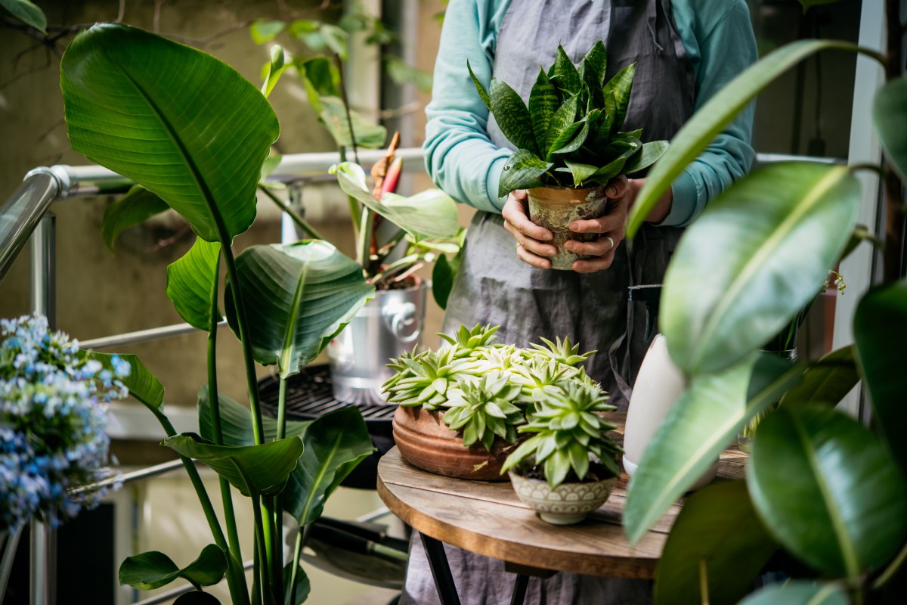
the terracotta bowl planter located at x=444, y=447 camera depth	65.6 inches
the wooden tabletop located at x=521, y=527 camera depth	60.6 inches
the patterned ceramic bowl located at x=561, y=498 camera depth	59.8 inches
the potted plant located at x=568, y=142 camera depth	68.5 inches
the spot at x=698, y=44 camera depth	83.6 inches
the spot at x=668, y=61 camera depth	82.6 inches
